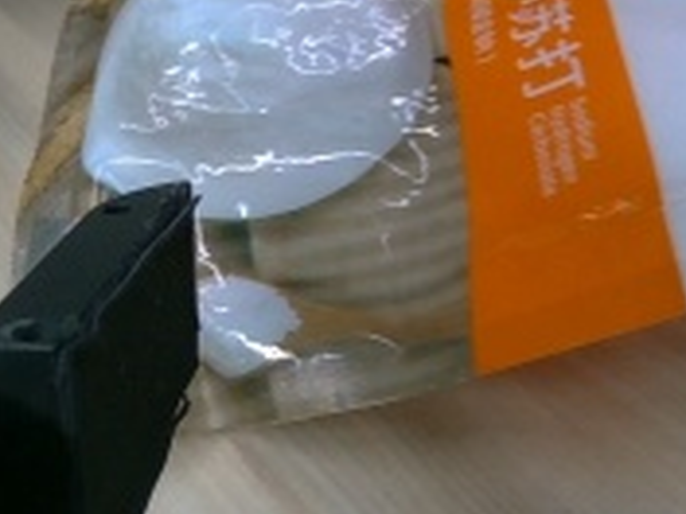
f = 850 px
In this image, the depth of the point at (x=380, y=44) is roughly 7.6 in.
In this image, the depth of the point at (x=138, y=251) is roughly 3.3 in.
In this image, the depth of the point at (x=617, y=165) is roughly 6.0 in.
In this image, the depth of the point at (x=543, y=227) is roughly 6.1 in.
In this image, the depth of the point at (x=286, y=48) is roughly 7.6 in.
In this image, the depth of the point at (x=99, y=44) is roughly 8.7 in.
